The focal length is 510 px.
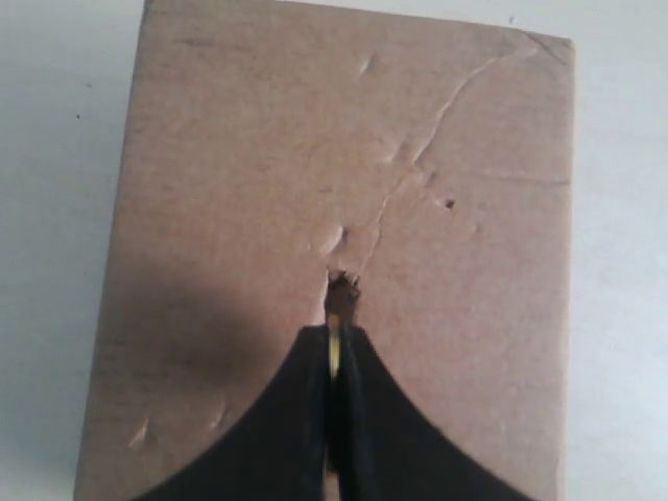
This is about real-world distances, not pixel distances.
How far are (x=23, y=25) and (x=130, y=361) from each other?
0.200m

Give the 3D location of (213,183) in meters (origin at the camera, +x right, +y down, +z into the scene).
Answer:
(-0.034, -0.012, 0.146)

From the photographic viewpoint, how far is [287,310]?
0.144 m

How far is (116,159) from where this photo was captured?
0.248m

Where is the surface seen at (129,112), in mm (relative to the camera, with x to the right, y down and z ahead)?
(-58, -33, 147)

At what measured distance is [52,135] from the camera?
0.247 metres

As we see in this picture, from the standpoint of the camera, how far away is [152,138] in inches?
5.76

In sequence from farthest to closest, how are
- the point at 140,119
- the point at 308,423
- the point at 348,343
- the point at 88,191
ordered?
the point at 88,191, the point at 140,119, the point at 348,343, the point at 308,423

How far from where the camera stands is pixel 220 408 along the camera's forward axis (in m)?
0.140

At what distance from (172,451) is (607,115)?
259 mm

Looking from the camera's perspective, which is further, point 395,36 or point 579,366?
point 579,366

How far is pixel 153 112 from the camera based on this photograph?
0.147 meters

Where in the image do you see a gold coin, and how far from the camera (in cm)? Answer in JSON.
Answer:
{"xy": [334, 355], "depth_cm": 10.1}

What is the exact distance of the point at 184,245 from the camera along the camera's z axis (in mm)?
144

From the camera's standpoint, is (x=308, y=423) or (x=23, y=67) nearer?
(x=308, y=423)

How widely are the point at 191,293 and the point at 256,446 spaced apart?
7.9 cm

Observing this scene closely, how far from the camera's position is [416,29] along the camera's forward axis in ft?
0.516

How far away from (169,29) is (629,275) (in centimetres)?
24.3

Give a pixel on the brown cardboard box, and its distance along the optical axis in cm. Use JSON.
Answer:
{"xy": [314, 157], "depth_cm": 15.0}
